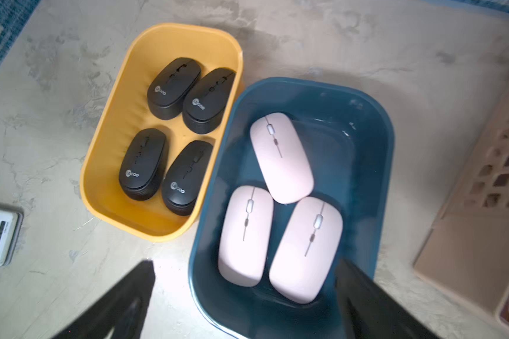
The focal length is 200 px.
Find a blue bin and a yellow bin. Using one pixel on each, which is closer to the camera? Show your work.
Blue bin: at (342, 123), depth ≈ 24.8 cm
Yellow bin: at (166, 42), depth ≈ 27.9 cm
Comparison: 24.8 < 27.9
Answer: blue bin
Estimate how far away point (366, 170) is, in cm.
21.8
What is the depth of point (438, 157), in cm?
23.7
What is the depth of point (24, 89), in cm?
38.3
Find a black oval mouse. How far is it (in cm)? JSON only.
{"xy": [185, 173], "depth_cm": 25.3}
